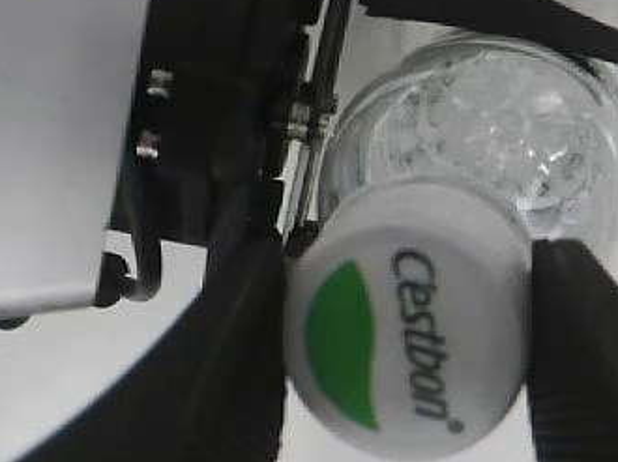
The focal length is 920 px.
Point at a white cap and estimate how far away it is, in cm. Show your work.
Pixel: (405, 324)
Opposite edges: (407, 182), (407, 459)
Span in pixels = 459 - 182 = 277 px
True span ≈ 3.5 cm
Depth = focal length × true span / span in pixels = 920 × 3.5 / 277 = 11.6 cm
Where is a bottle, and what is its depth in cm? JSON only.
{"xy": [484, 150], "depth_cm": 18.3}
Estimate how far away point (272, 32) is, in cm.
17.9
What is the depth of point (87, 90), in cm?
12.1
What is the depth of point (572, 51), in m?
0.198
